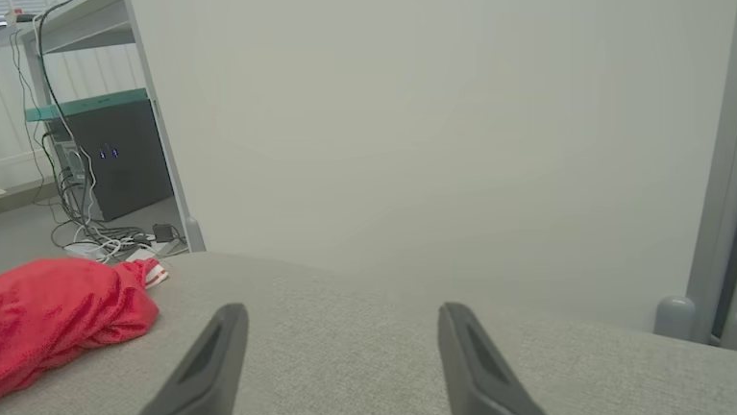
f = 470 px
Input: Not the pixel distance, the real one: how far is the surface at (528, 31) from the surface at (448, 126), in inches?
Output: 5.7 in.
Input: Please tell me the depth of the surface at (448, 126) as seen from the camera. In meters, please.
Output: 0.667 m.
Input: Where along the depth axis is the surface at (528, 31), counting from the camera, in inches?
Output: 22.8 in.
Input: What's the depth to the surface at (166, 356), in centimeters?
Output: 30.9 cm.
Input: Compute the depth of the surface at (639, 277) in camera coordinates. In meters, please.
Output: 0.581 m.
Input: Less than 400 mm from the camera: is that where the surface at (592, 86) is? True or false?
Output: False.
